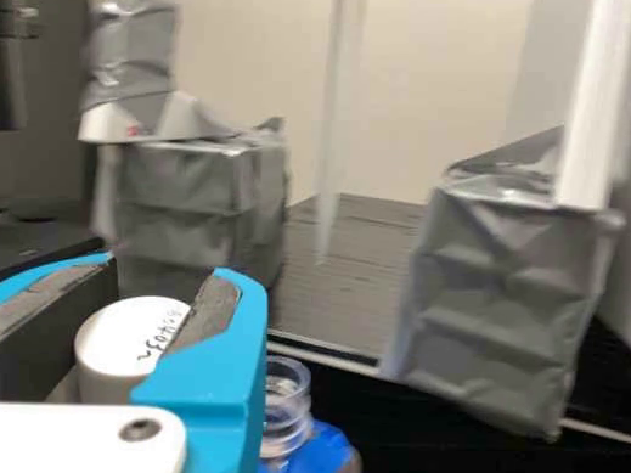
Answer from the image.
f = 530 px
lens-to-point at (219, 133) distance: 0.382 m.
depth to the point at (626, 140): 0.301 m.
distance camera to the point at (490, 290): 0.262 m.
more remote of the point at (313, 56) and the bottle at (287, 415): The point at (313, 56).
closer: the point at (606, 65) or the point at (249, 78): The point at (606, 65).
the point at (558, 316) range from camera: 0.254 m.
